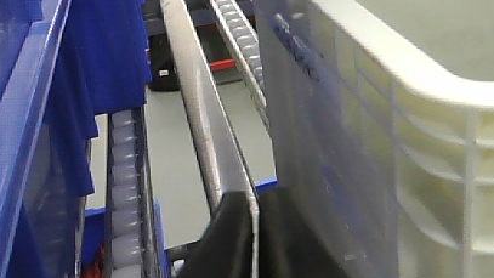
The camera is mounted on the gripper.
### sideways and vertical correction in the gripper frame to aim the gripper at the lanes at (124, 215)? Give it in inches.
4.1 inches to the left and 8.5 inches down

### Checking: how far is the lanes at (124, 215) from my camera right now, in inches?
19.7 inches

